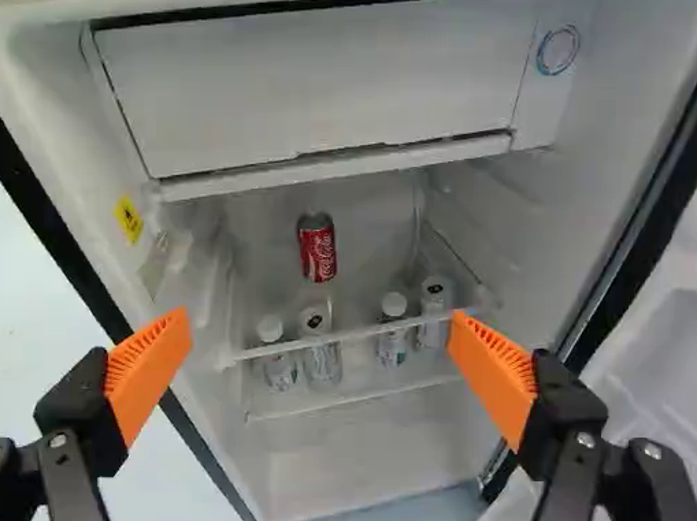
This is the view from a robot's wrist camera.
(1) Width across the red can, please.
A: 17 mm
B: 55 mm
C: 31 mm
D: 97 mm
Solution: B
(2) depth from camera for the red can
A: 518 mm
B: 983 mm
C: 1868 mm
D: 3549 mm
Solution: A
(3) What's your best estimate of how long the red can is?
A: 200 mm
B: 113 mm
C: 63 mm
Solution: B
